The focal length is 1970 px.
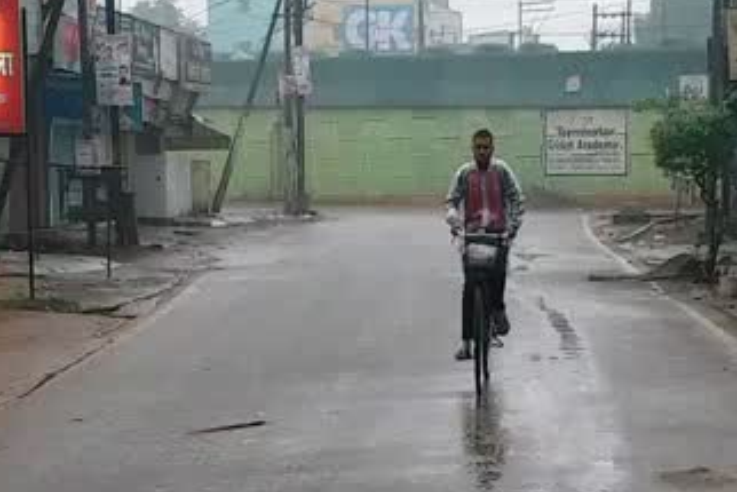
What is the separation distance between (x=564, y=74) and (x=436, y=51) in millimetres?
5505

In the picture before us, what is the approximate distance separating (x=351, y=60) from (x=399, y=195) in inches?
230

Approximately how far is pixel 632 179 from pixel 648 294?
45.9m

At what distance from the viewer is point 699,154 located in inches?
1133

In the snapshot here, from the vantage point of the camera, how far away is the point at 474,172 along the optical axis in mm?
15049

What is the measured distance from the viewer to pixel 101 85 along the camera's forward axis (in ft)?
138

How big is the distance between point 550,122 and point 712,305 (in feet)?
158

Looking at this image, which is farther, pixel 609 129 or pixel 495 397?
pixel 609 129

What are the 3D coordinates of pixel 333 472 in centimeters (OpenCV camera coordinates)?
(-21, 134, 1159)

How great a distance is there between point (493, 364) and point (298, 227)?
3542 centimetres

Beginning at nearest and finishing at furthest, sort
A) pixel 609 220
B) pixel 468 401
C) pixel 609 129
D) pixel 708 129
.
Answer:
1. pixel 468 401
2. pixel 708 129
3. pixel 609 220
4. pixel 609 129

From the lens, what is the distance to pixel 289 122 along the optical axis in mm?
66295

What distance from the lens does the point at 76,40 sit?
45859mm

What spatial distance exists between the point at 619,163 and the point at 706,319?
5007cm

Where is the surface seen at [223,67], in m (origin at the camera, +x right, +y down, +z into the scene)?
(-5.81, -7.14, 79.56)

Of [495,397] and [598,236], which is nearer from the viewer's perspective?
[495,397]

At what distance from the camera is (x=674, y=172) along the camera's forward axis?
30192 mm

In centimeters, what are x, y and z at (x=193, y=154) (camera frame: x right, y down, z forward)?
(-581, -304, 6595)

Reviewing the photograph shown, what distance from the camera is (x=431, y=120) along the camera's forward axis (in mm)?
73561

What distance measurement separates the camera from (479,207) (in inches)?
593

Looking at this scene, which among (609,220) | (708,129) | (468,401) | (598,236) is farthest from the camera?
(609,220)

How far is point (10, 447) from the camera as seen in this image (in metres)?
13.2

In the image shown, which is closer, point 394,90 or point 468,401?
point 468,401
